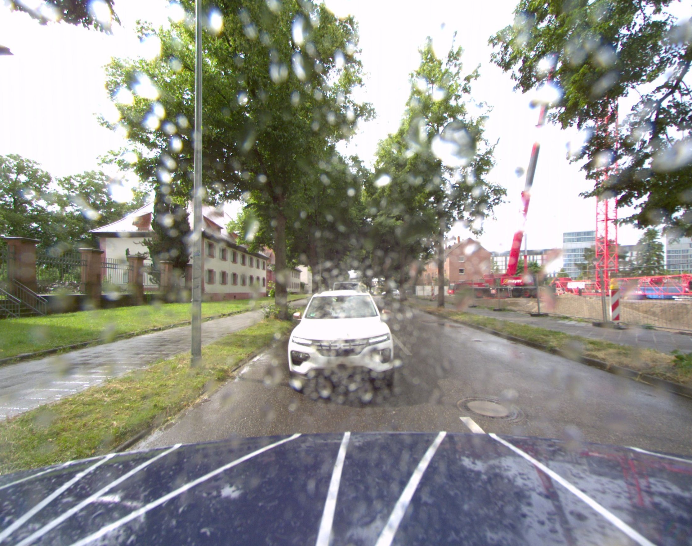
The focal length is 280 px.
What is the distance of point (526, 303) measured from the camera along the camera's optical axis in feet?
122

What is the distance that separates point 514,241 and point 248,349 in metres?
49.2

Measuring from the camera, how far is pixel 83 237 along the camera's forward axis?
37.5 meters

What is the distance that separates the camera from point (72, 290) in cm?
1853

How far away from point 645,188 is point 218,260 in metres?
34.0

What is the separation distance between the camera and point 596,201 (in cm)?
611

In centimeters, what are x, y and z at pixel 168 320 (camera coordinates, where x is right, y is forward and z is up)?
(-754, 1195, -203)

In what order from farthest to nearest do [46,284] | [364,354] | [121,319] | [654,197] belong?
[46,284] → [121,319] → [654,197] → [364,354]

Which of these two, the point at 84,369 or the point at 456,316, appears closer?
the point at 84,369

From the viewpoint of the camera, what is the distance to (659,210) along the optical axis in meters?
6.15

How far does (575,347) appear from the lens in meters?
6.80

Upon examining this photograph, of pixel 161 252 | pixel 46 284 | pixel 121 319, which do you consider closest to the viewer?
pixel 121 319

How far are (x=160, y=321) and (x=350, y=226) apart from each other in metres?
19.4

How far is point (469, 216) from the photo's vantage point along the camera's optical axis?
60.8ft

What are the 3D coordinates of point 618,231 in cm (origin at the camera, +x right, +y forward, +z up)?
(637, 663, 94)

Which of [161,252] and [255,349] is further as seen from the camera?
[161,252]

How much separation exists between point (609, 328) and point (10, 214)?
149 ft

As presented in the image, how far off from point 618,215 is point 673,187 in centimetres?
86

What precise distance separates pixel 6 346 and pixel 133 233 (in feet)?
89.9

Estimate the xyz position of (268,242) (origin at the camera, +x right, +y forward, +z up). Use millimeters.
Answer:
(-6958, 25556, 2653)

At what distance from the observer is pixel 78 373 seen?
5209mm

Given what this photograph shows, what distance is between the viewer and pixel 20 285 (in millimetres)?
13104
